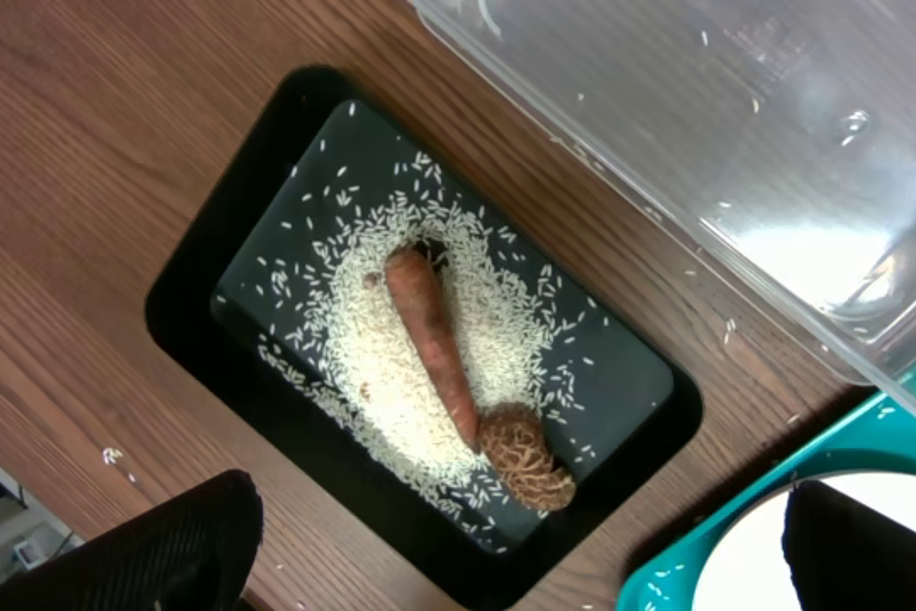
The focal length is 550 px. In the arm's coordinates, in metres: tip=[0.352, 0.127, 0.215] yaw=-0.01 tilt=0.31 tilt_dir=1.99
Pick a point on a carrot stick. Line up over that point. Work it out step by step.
Carrot stick: at (411, 279)
Spot straight below the gripper: (574, 302)
Offset right in the picture ≈ -0.087 m
Offset up in the picture ≈ 0.013 m
Picture right, in the arm's axes = (cos(yaw), sin(yaw)) = (cos(-0.01), sin(-0.01)) = (1.000, -0.010)
Picture up, in the arm's axes = (-sin(yaw), cos(yaw)) = (0.010, 1.000)
Move = offset right · picture right + offset up · picture up = -0.087 · (1.000, -0.010) + 0.013 · (0.010, 1.000) = (-0.087, 0.014) m
Target = tip + move = (0.352, 0.127) + (-0.087, 0.014) = (0.265, 0.141) m
Distance to move = √((-0.087)² + 0.014²) = 0.088 m
Lined up to begin with (within 0.02 m)? 0.088 ≥ 0.02, so no
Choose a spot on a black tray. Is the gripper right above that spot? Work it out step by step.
Black tray: at (211, 319)
Spot straight below the gripper: (574, 302)
Offset right in the picture ≈ -0.228 m
Offset up in the picture ≈ -0.020 m
Picture right, in the arm's axes = (cos(yaw), sin(yaw)) = (cos(-0.01), sin(-0.01)) = (1.000, -0.010)
Picture up, in the arm's axes = (-sin(yaw), cos(yaw)) = (0.010, 1.000)
Move = offset right · picture right + offset up · picture up = -0.228 · (1.000, -0.010) + (-0.020) · (0.010, 1.000) = (-0.228, -0.018) m
Target = tip + move = (0.352, 0.127) + (-0.228, -0.018) = (0.124, 0.109) m
Distance to move = √((-0.228)² + (-0.018)²) = 0.229 m
Lined up (within 0.02 m)? 0.229 ≥ 0.02, so no
